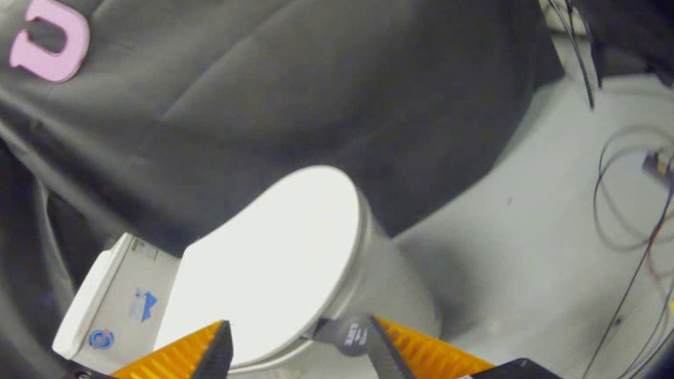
- What's the range from the camera to the spot at pixel (81, 70)?
- Around 15 in
- How distant is the spot at pixel (476, 96) from the spot at pixel (180, 127)?
- Around 24 in
- What's the distance to the spot at pixel (281, 43) from the camera position?
- Around 17 in
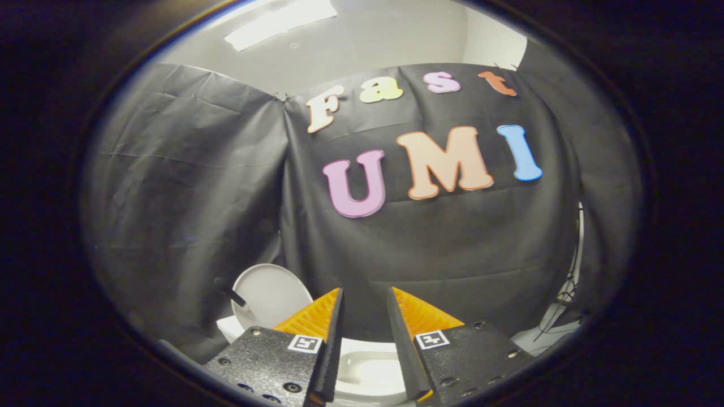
- What's the range from the camera to the spot at pixel (262, 313)?
- Around 15 in
- How distant is the toilet lid at (268, 294) from the spot at pixel (475, 155)?
- Around 37 in
- What's the distance to the toilet lid at (268, 294) from the camera position?
- Around 18 in
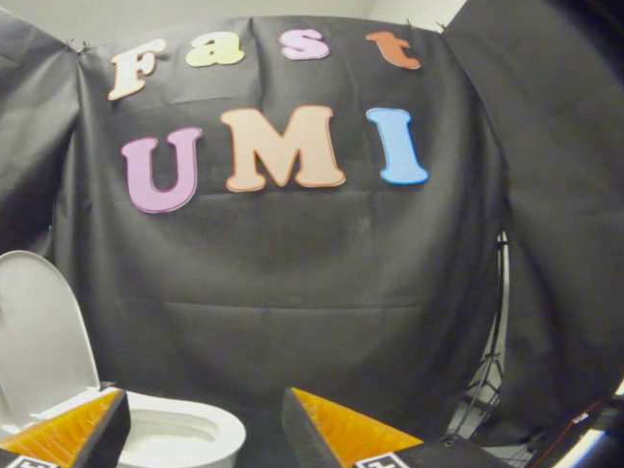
- What's the range from the camera to the spot at pixel (436, 349)?
- Around 33 in
- How distant is the spot at pixel (370, 53) from the spot at pixel (349, 239)?
- Around 31 in
- What's the distance to the spot at pixel (57, 128) from the camera position?
- Around 32 in
